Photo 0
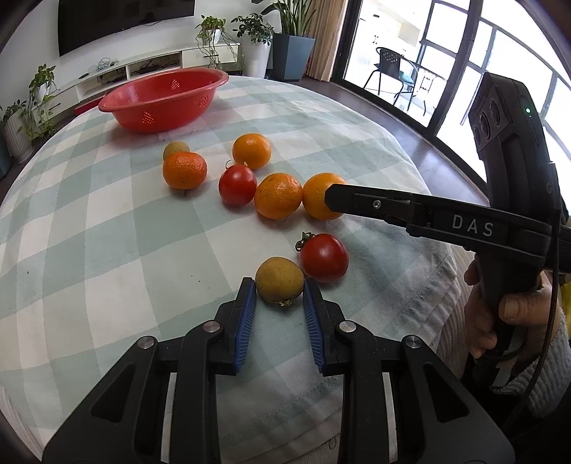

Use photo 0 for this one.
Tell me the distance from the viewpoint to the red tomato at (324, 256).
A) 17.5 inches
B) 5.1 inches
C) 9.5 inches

B) 5.1 inches

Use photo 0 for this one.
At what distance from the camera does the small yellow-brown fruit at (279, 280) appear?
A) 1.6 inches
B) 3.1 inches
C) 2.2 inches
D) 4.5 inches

D) 4.5 inches

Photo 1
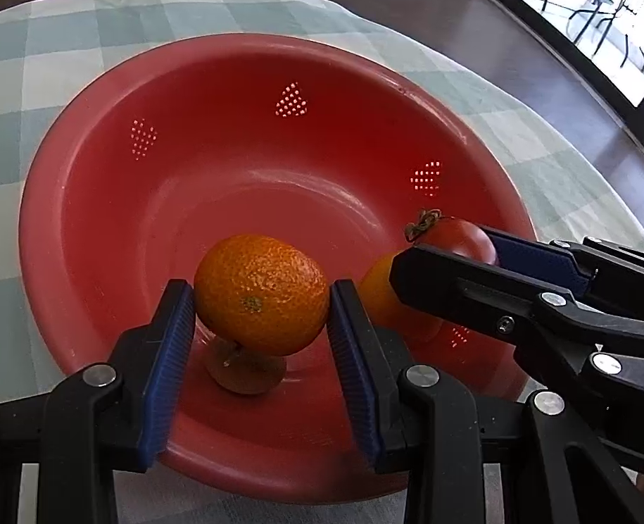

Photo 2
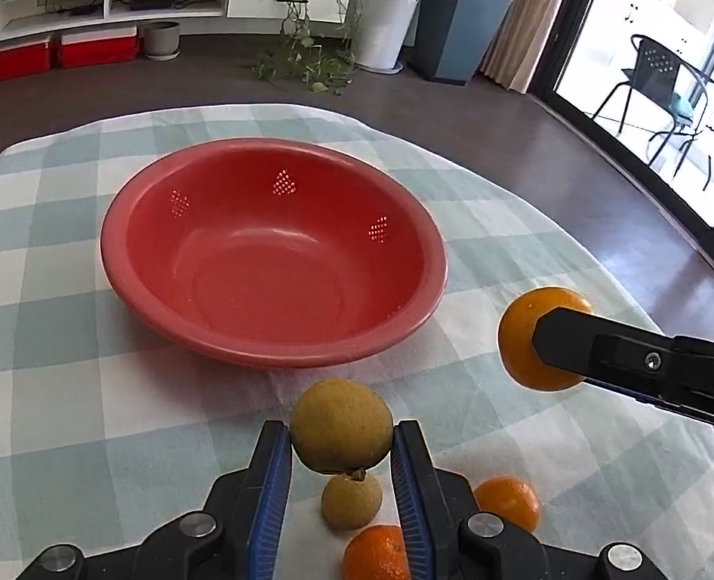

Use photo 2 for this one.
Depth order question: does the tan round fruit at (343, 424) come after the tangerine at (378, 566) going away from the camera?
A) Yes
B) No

B) No

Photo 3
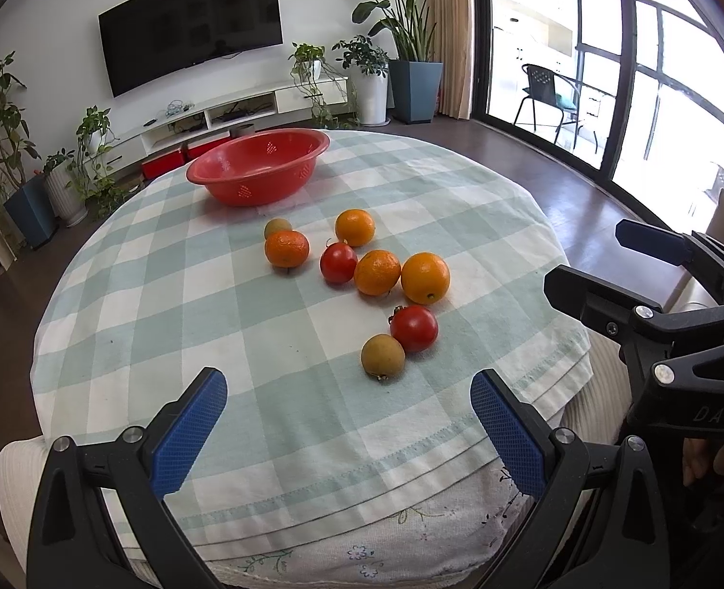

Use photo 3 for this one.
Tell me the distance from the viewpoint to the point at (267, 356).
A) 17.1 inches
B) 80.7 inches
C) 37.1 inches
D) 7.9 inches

D) 7.9 inches

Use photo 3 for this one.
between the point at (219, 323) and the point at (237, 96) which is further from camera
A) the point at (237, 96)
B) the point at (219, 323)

A) the point at (237, 96)

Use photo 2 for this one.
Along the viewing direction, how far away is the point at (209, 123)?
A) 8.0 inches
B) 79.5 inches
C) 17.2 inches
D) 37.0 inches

C) 17.2 inches

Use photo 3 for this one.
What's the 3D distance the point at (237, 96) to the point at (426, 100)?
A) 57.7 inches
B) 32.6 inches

A) 57.7 inches

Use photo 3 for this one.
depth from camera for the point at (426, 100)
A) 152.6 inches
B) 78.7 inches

B) 78.7 inches

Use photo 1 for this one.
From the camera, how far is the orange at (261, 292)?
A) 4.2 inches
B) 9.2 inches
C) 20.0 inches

A) 4.2 inches

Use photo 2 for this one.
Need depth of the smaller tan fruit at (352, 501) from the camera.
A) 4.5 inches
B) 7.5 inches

B) 7.5 inches

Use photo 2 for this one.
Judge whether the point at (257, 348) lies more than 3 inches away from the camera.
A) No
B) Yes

B) Yes

